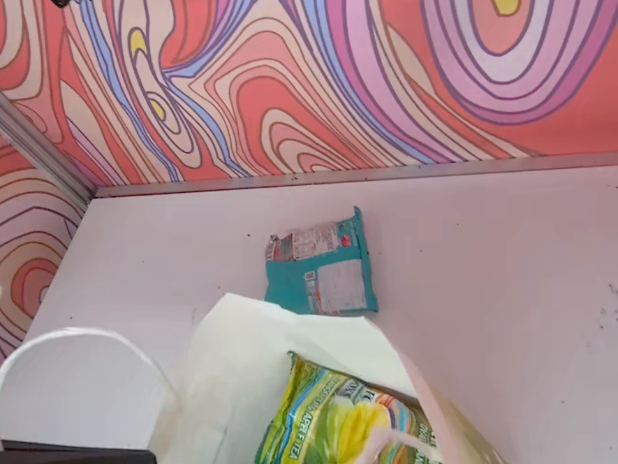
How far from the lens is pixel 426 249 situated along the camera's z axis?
1.906 ft

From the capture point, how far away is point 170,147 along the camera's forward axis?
0.781 m

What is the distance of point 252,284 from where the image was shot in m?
0.643

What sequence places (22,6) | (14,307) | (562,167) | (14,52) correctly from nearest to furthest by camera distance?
(562,167) < (22,6) < (14,52) < (14,307)

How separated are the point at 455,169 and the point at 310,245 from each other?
0.227m

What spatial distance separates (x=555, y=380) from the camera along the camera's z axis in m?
0.453

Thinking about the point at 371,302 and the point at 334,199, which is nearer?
the point at 371,302

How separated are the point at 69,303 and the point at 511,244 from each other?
65.8 cm

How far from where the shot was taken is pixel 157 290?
0.698 m

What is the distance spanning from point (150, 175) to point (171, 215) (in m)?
0.115

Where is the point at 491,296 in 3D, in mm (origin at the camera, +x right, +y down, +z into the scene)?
(203, 68, 520)

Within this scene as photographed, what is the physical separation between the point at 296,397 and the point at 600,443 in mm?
303

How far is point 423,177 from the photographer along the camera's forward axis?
0.651 metres

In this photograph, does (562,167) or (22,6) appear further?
(22,6)

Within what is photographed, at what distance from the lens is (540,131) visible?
0.600 meters

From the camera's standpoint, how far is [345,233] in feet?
1.977

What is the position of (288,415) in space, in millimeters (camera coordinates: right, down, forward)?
(-14, 108, 291)

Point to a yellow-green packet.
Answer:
(350, 448)
